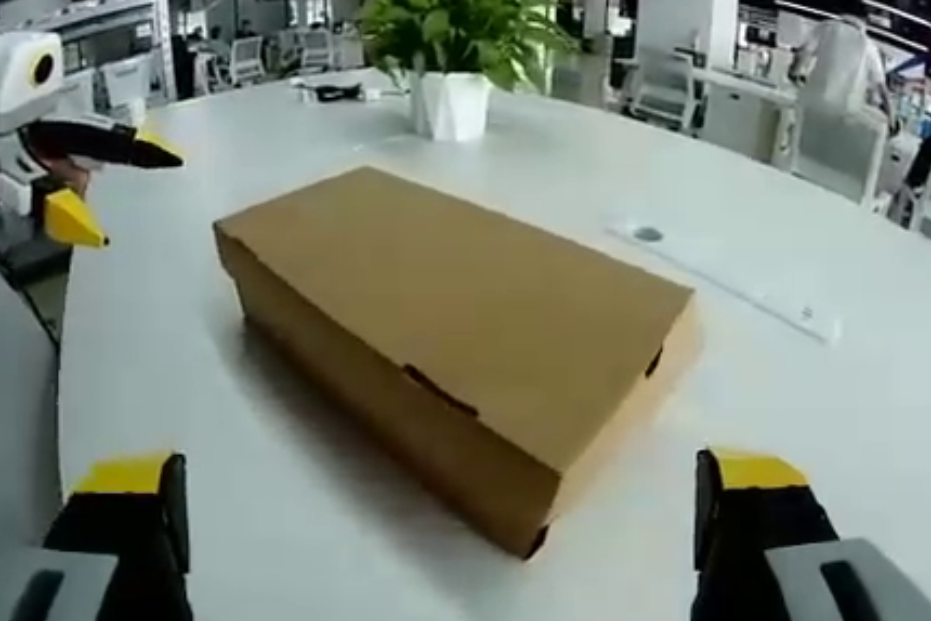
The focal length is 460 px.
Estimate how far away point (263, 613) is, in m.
0.16
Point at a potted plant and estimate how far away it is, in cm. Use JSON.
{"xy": [453, 33], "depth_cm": 68.6}
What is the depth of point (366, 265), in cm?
26.4
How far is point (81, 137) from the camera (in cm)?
26.6
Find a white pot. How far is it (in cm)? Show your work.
Location: (449, 102)
Endpoints: (412, 107), (486, 107)
Apparent size = 486 - 412 = 74 px
Physical size ≈ 13.5 cm
Depth = focal length · physical size / apparent size = 460 · 13.5 / 74 = 83.9 cm
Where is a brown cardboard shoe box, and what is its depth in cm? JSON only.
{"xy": [496, 351], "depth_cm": 19.8}
